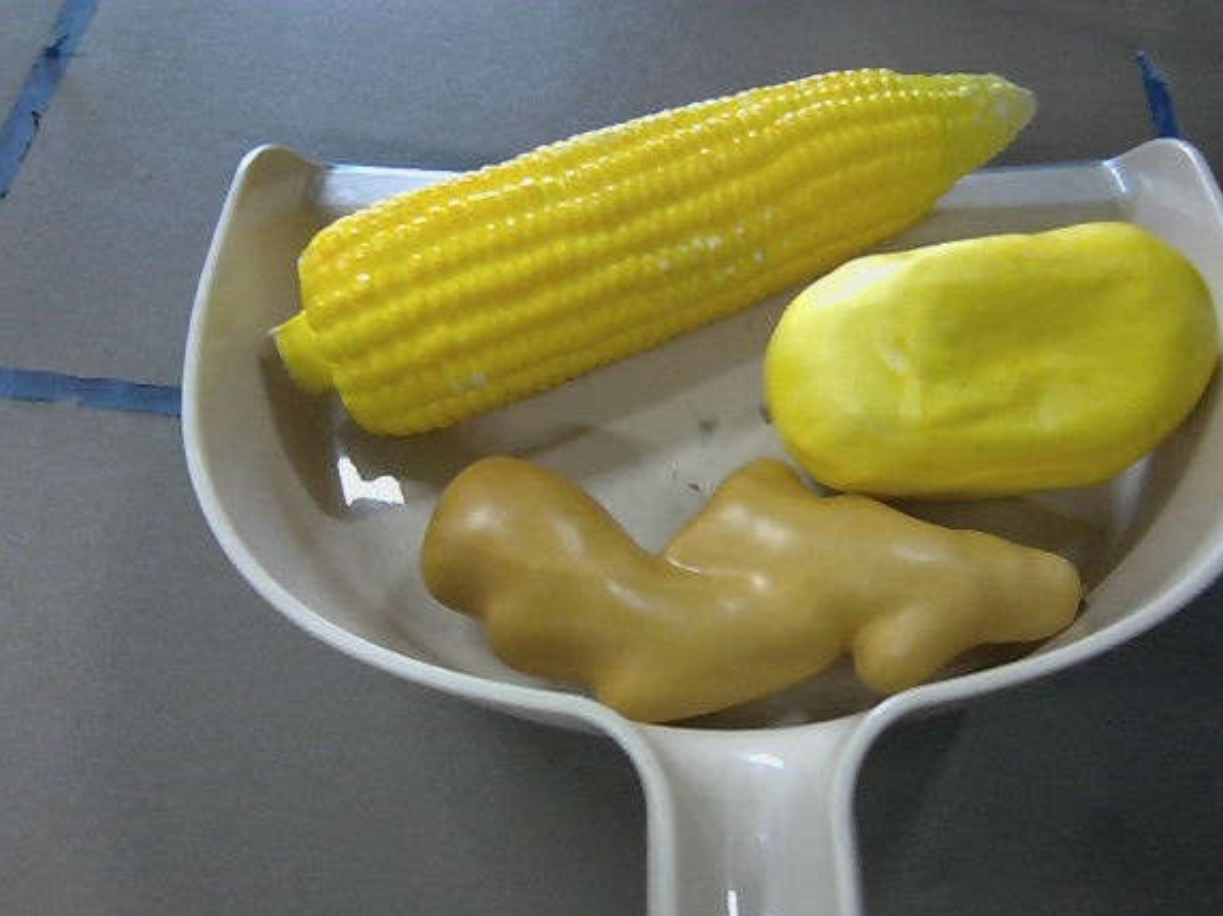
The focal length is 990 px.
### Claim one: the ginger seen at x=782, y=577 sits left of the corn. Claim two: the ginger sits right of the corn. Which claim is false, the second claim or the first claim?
the first claim

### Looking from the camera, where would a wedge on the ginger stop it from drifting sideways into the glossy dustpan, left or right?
left

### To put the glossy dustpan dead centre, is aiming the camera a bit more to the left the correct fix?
yes

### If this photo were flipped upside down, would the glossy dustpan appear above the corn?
yes

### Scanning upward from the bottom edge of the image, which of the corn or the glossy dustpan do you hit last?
the corn

